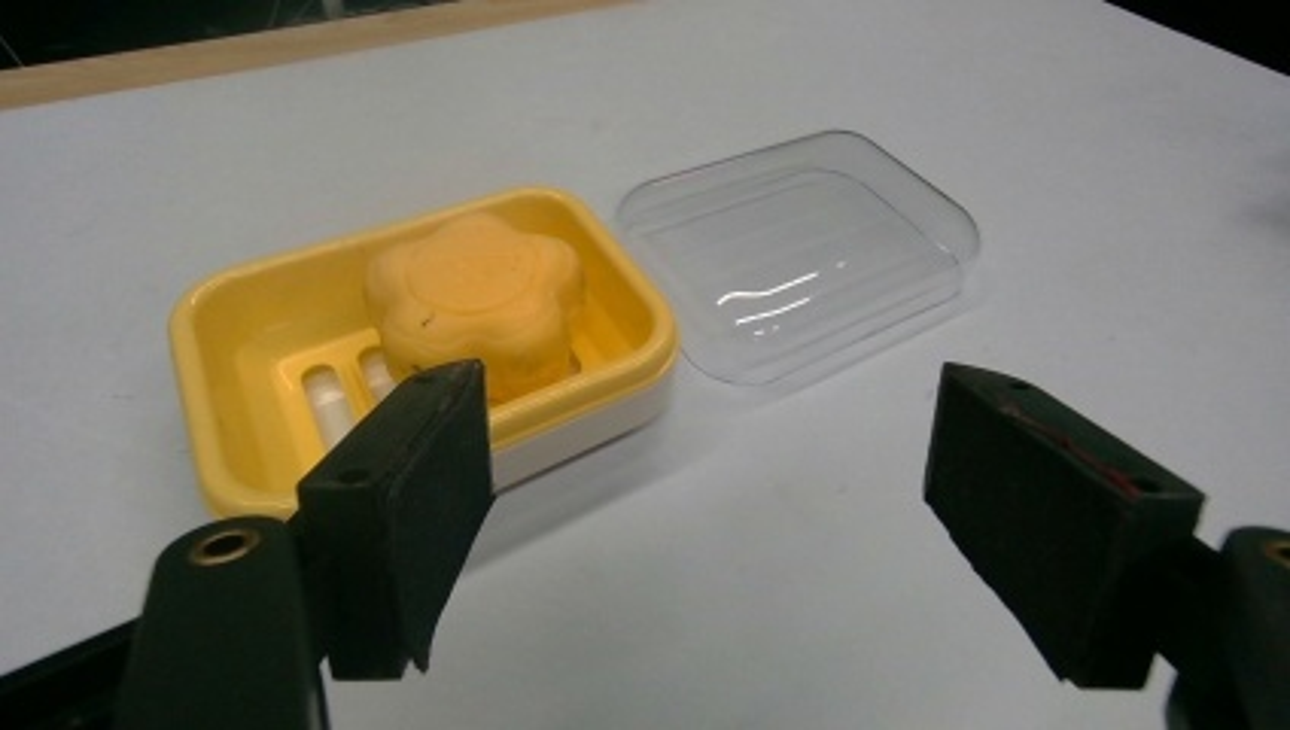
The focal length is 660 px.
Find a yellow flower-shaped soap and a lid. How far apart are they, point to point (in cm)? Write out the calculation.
Yellow flower-shaped soap: pixel (476, 287), depth ≈ 18.3 cm
Lid: pixel (804, 247), depth ≈ 27.5 cm
Offset in the image plane ≈ 11.6 cm
Depth offset = 27.5 − 18.3 = 9.2 cm
Total distance = √(offset in the image plane² + depth offset²) = √(11.6² + 9.2²) = 14.8 cm
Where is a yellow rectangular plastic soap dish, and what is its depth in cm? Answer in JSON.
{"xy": [272, 326], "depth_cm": 20.4}
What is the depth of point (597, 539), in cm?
18.6
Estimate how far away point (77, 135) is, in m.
0.292
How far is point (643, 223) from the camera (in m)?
0.278
